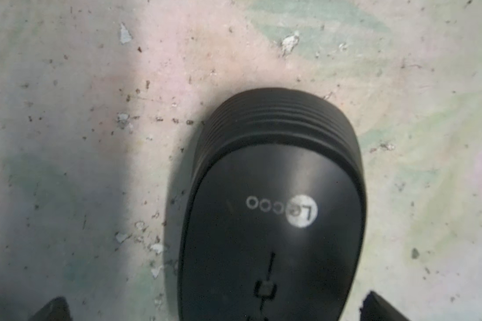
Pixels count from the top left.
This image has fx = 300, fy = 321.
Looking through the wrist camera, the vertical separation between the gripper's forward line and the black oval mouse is 2.7 centimeters up.
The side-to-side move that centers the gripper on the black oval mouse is 1.6 centimeters right.
